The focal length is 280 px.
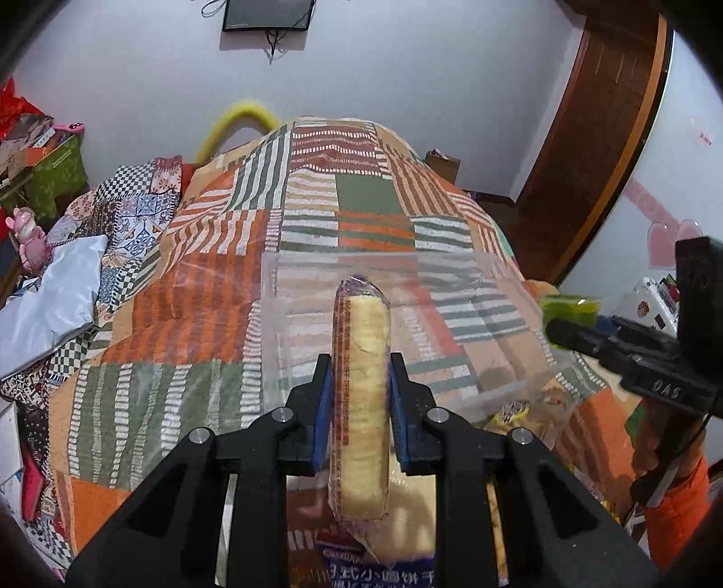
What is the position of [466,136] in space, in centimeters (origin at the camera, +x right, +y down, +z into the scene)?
(70.9, -106.2, 159.5)

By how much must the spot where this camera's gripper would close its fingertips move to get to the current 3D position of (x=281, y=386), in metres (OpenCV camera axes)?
(-0.069, 0.046, 0.090)

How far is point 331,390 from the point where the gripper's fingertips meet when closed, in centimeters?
3.5

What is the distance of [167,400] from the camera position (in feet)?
0.579

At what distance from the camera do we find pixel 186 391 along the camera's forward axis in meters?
0.188

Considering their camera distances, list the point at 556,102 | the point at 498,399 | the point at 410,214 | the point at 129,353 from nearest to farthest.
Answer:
1. the point at 498,399
2. the point at 129,353
3. the point at 410,214
4. the point at 556,102

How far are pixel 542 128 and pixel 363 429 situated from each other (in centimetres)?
253.0

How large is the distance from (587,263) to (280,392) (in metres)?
1.481

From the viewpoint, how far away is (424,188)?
51.5 centimetres

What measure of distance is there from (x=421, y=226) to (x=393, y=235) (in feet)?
0.198

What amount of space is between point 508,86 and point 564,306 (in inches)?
79.94

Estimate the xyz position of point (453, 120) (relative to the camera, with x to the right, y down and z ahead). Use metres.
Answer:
(0.582, -1.100, 1.476)

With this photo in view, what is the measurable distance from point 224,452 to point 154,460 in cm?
16.8

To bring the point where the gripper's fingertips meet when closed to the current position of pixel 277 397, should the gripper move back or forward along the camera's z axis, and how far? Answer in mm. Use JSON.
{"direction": "forward", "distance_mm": 81}

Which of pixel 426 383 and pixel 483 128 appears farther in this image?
pixel 483 128

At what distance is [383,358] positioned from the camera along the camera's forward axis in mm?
101

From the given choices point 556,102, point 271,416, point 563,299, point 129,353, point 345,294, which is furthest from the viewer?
point 556,102

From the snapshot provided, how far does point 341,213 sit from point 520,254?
6.082 ft

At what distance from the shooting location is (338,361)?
10.0 cm

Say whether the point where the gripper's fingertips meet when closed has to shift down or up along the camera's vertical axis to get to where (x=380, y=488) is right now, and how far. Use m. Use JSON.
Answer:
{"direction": "down", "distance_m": 0.039}

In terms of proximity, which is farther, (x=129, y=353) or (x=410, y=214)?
(x=410, y=214)

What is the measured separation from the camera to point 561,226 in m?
1.669

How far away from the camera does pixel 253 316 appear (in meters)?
0.270

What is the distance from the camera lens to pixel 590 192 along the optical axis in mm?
1367

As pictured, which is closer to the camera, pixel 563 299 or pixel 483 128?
pixel 563 299

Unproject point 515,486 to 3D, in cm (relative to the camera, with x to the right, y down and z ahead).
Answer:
(3.9, 4.9, 4.9)

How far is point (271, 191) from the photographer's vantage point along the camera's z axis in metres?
0.406
